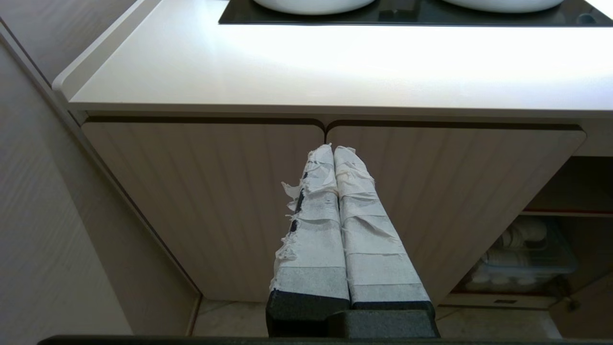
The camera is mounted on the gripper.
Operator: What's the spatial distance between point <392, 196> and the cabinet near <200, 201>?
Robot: 40.1 cm.
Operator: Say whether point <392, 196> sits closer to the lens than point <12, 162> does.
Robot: No.
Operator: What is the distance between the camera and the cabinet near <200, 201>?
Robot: 66.6 cm.
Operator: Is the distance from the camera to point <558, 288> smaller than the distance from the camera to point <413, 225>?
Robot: No.
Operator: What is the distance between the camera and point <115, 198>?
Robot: 69.7 cm.
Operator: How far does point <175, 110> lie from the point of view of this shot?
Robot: 48.1 cm.
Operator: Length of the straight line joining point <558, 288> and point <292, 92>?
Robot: 119.0 cm.
